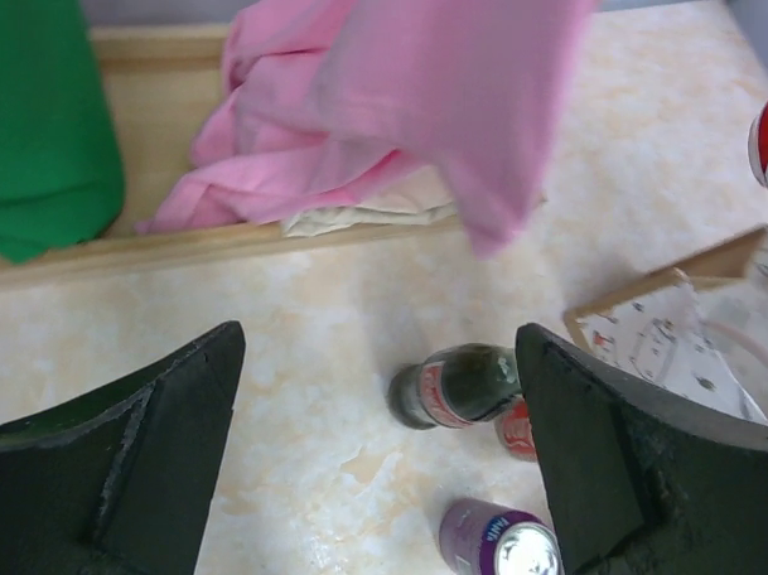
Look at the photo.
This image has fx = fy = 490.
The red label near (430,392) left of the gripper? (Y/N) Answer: N
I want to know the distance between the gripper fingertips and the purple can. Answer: approximately 11.0 in
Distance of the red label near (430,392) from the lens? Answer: approximately 13.8 in
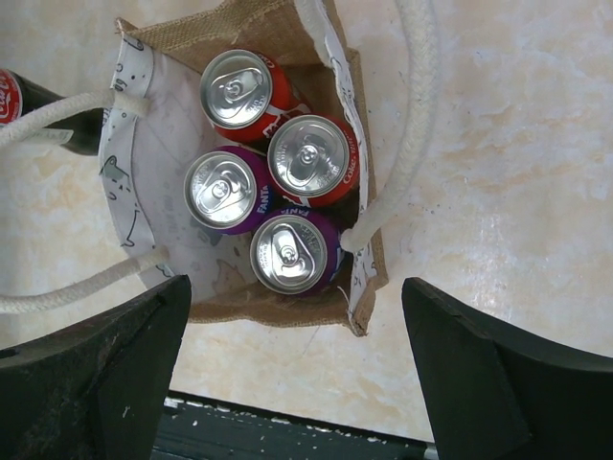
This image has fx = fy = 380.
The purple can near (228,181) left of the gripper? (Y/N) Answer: Y
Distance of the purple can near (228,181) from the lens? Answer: approximately 10.2 in
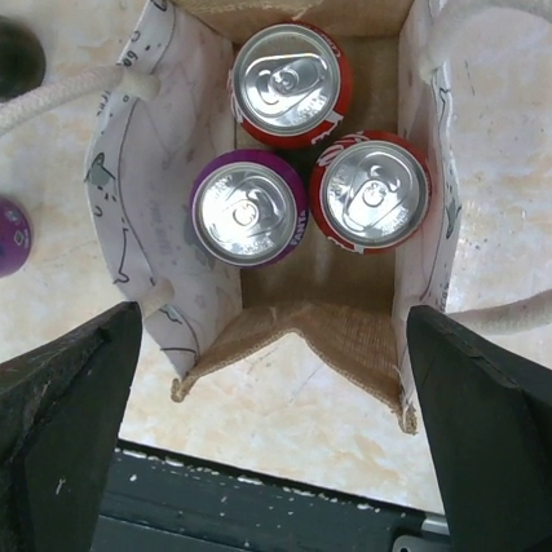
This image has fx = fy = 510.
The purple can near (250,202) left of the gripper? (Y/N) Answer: Y
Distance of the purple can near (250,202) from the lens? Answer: approximately 10.3 in
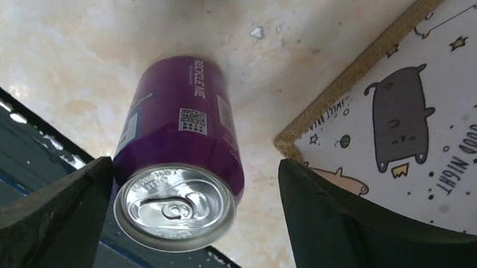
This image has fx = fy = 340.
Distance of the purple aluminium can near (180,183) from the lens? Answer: approximately 5.4 in
